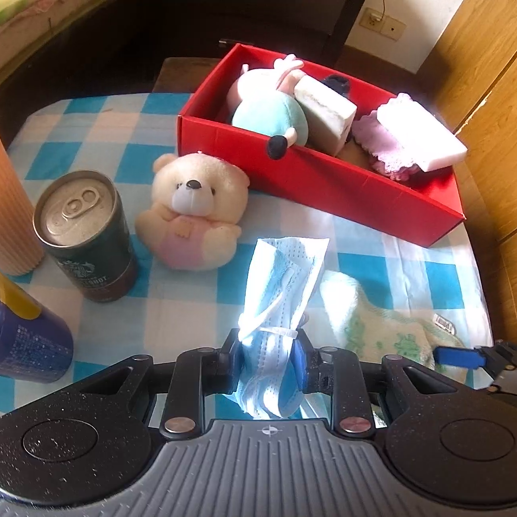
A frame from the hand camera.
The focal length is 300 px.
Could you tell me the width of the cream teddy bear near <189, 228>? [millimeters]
73 mm
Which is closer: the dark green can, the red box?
the dark green can
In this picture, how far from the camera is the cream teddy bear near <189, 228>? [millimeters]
209 mm
